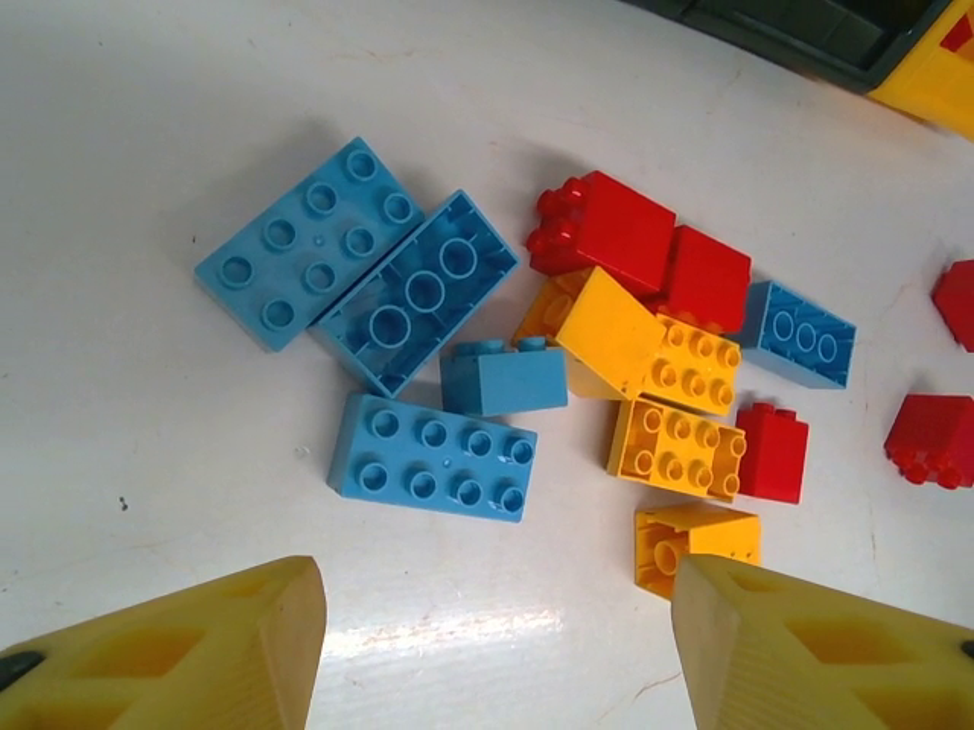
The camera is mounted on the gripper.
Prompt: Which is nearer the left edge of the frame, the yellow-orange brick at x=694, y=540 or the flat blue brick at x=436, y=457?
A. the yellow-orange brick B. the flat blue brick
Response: B

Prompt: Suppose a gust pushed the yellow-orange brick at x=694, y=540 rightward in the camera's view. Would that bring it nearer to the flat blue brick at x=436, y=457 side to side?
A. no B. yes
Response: A

